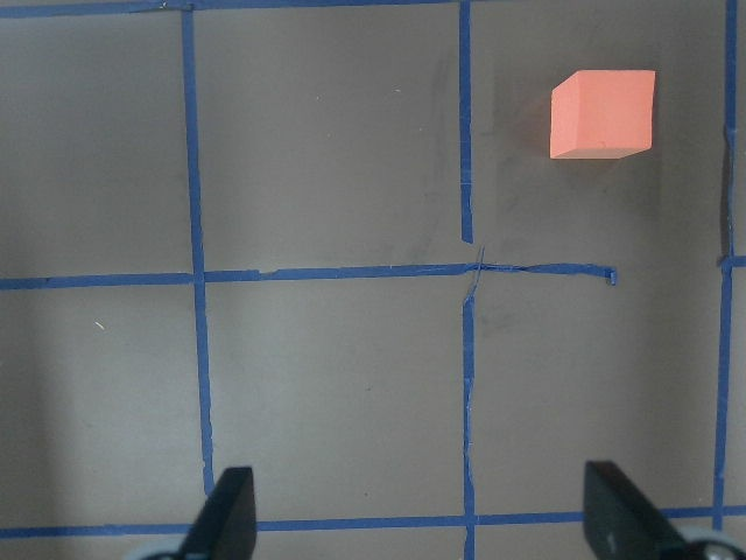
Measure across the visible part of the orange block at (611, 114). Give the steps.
True size ~ 8.1 cm
Opposite edges: (550, 114), (652, 114)
Size in pixels = 652 - 550 = 102 px
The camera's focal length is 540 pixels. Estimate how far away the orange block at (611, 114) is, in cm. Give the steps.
Depth = focal length * true size / size in pixels = 540 * 8.1 / 102 = 42.9 cm
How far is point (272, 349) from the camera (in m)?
0.493
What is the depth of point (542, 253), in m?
0.487
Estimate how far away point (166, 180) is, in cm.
47.9
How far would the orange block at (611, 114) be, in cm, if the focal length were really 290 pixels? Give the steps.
Depth = focal length * true size / size in pixels = 290 * 8.1 / 102 = 23.0 cm
